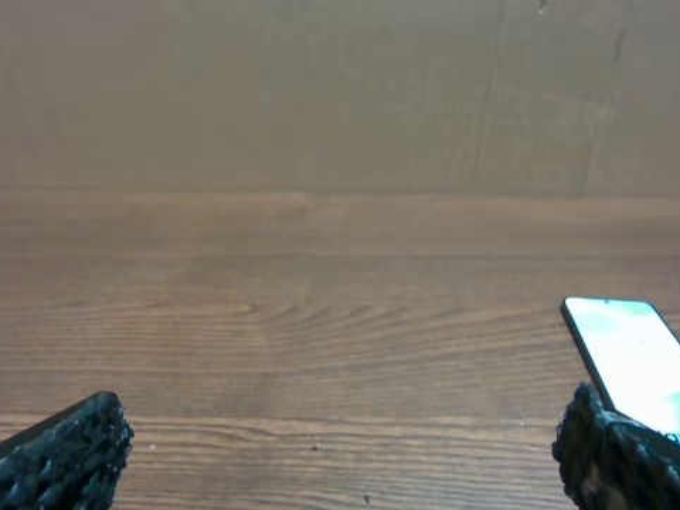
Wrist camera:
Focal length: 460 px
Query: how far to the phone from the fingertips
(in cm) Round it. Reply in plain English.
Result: The Euclidean distance from the gripper fingertips to the phone is 31 cm.
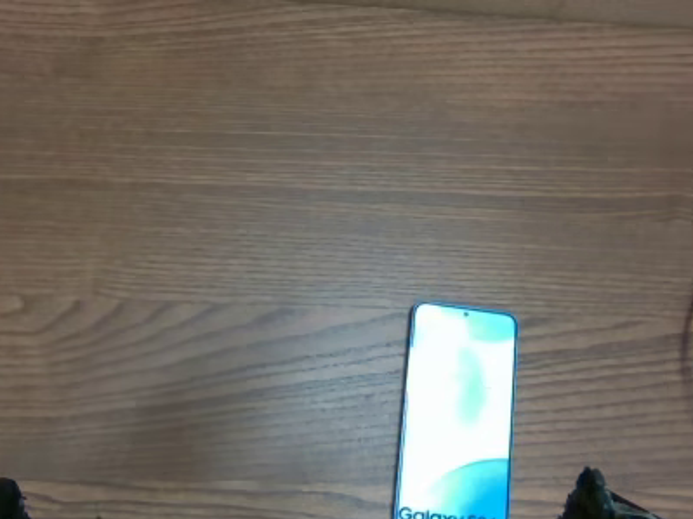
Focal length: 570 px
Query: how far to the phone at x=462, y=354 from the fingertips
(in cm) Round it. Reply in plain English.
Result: The Euclidean distance from the gripper fingertips to the phone is 32 cm.
